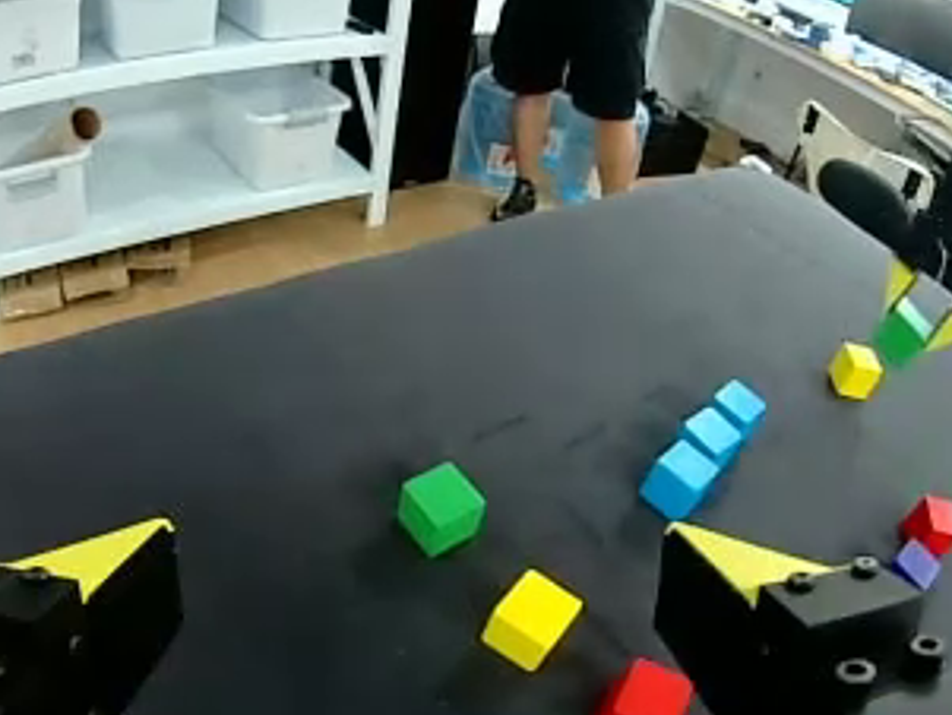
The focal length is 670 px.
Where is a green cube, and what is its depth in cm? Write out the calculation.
Location: (438, 504)
Edge pixels: (405, 527), (476, 491)
Apparent size = √((476 − 405)² + (527 − 491)²) = 80 px
Real size ≈ 3.8 cm
Distance = focal length × real size ÷ apparent size = 670 × 3.8 ÷ 80 = 31.8 cm
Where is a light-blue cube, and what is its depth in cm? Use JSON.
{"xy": [684, 472], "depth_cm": 33.4}
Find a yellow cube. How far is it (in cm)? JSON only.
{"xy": [529, 621], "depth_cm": 25.7}
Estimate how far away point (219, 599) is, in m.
0.272
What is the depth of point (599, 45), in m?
1.509
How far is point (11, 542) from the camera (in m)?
0.267
